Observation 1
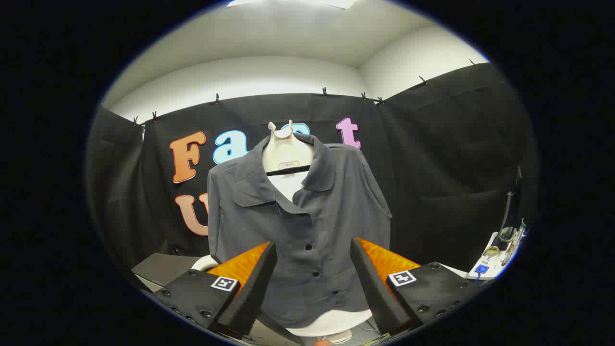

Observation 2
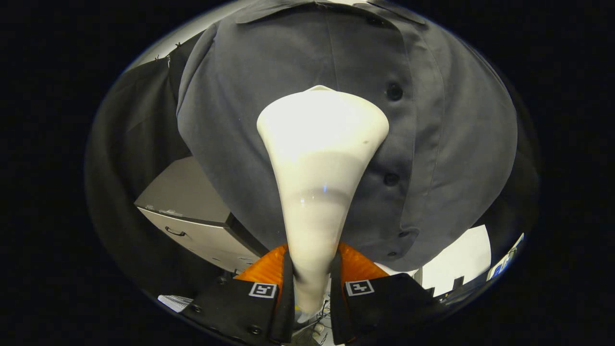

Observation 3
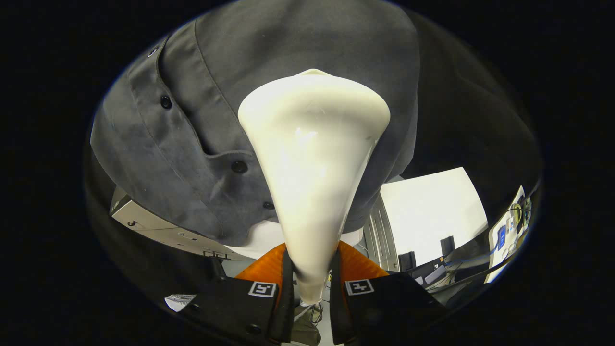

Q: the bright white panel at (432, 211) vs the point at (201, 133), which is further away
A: The bright white panel at (432, 211) is more distant.
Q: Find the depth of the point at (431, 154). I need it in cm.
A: Around 79 centimeters.
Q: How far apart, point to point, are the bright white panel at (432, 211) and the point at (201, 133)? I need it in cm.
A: ~69 centimeters
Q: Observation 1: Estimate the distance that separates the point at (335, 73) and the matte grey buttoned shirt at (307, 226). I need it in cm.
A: It comes to 182 centimeters.
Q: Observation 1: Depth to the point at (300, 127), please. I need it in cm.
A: Its depth is about 98 centimeters.
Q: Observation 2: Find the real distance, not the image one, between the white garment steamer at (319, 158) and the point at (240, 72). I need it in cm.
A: Somewhere around 11 centimeters.
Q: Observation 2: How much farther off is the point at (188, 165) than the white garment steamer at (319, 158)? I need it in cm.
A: It's 32 centimeters deeper.
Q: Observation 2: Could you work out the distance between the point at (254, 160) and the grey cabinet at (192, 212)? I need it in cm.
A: Looks like 20 centimeters.
